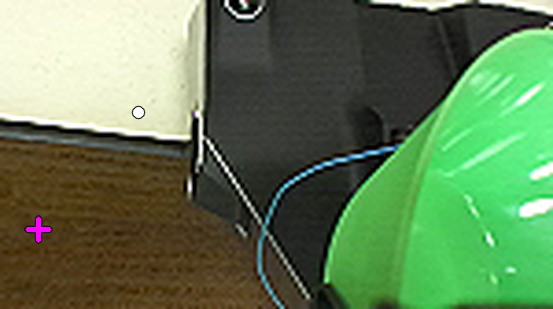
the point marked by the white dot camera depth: 685 millimetres
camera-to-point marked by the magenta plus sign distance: 626 millimetres
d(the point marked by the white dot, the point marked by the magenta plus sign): 287 millimetres
